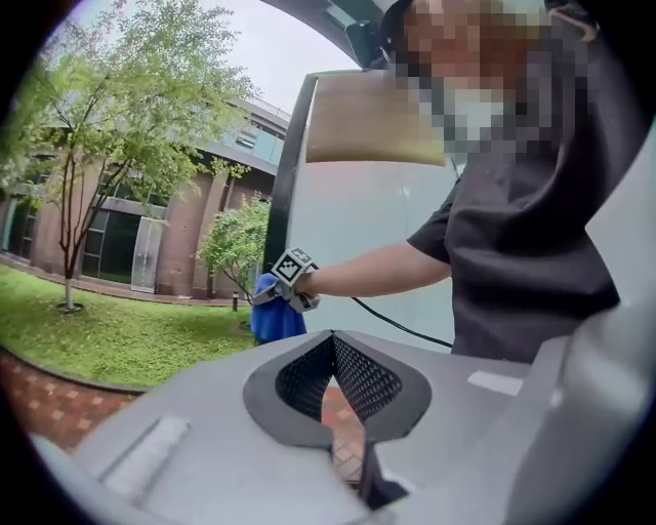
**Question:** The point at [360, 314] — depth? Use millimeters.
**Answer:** It's about 656 millimeters away.

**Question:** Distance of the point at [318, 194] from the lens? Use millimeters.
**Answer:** Estimated at 867 millimeters.

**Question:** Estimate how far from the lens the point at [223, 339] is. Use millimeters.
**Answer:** 2100 millimeters or so.

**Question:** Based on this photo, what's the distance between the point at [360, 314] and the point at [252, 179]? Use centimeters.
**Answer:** Roughly 796.7 centimeters in a straight line.

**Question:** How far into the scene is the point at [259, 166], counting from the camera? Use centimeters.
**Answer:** It's about 607.2 centimeters away.

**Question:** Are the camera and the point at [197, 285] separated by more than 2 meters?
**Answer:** Yes.

